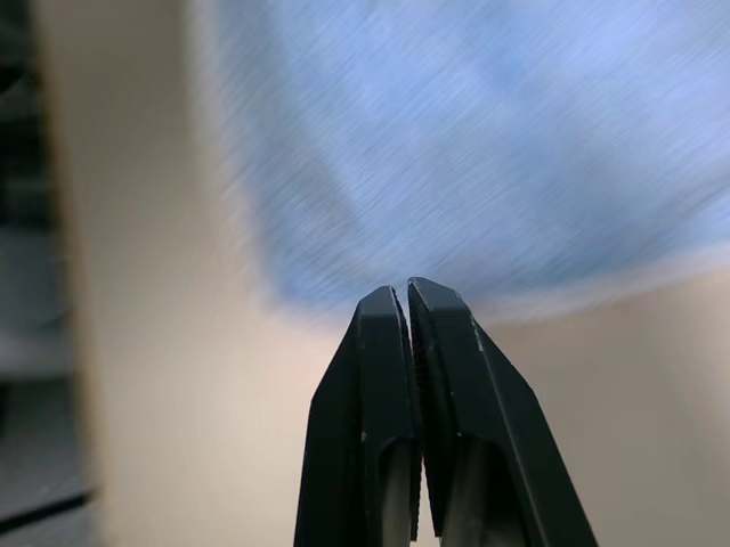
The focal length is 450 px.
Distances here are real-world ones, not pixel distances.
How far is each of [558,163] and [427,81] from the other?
5.4cm

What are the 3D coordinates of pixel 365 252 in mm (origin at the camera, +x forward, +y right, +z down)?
(141, 2, -7)

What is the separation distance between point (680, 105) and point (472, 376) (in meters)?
0.160

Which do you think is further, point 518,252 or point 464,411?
point 518,252

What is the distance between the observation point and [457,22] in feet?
0.547

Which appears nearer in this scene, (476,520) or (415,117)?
(476,520)

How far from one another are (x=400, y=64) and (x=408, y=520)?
0.147m

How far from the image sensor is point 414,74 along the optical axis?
161mm

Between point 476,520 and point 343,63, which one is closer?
point 476,520

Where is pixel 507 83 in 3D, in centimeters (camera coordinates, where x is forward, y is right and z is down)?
(16.2, 5.3, -6.9)

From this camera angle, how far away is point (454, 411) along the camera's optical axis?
0.061 meters

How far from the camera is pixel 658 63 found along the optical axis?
0.550 ft

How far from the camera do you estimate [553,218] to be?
149 millimetres

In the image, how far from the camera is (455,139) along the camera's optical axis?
15.5 cm

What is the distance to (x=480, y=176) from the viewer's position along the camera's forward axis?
15.2 centimetres

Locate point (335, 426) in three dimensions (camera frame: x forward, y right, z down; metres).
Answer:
(0.063, -0.003, 0.021)

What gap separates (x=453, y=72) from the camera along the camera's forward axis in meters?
0.162

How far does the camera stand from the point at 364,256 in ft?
0.463

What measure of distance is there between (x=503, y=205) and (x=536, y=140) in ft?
0.094

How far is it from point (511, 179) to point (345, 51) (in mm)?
74
